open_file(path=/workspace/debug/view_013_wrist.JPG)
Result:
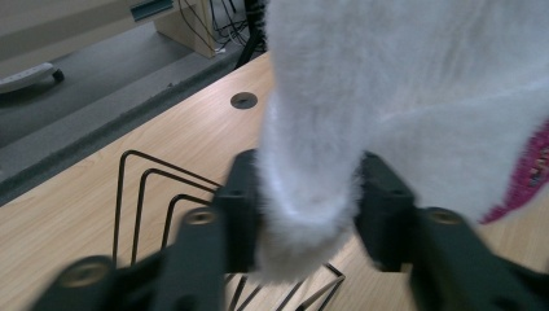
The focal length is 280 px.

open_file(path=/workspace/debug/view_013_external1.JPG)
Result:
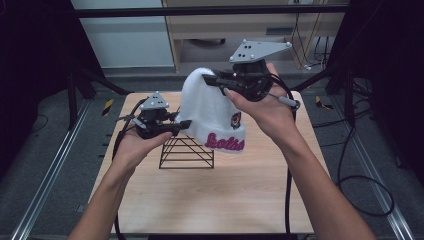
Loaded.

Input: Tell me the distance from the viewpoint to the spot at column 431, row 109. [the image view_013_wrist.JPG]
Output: ~0.093 m
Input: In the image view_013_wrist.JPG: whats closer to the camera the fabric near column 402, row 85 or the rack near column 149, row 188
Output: the fabric
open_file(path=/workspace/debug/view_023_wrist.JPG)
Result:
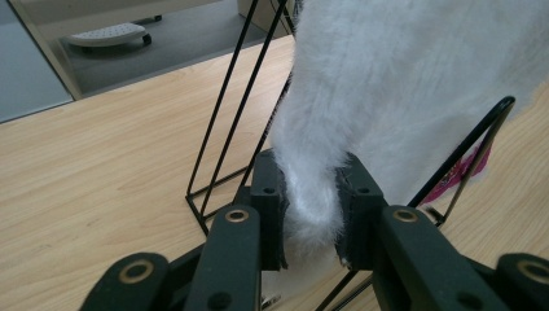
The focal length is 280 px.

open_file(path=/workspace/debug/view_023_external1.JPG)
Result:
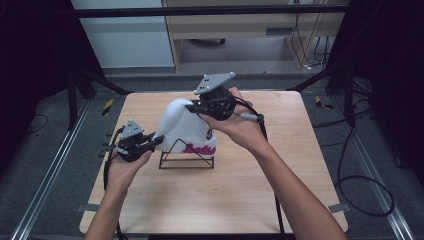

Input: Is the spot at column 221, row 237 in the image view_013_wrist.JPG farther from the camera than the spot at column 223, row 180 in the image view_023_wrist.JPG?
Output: no
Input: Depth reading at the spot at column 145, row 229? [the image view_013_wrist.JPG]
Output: ~0.348 m
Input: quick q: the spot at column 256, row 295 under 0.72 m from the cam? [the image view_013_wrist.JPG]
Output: yes
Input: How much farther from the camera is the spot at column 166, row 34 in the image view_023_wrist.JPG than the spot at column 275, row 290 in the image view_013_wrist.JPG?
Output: 1.479 m
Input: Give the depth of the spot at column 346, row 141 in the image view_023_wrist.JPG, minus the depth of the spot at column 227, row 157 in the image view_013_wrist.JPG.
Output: -0.330 m
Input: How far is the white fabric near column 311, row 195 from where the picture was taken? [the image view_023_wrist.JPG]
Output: ~0.087 m
